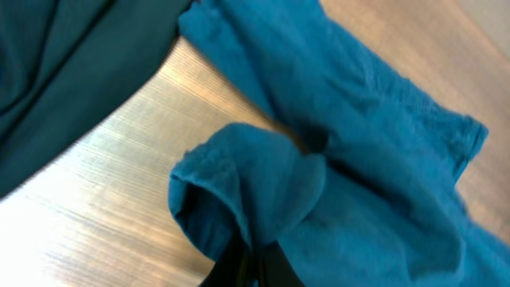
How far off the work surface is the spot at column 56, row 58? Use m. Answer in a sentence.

It's 0.024 metres up.

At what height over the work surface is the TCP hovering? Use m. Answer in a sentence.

The tips are 0.182 metres up.

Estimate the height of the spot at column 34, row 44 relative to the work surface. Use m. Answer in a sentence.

It's 0.029 metres up.

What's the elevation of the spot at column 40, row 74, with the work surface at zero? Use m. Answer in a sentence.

Its height is 0.026 metres.

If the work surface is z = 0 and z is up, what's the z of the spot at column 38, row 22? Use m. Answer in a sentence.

It's 0.029 metres up.

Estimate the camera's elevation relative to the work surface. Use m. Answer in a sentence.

It's 0.272 metres up.

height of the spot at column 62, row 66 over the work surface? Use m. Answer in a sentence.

Its height is 0.021 metres.

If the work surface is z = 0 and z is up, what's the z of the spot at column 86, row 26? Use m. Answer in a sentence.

Its height is 0.022 metres.

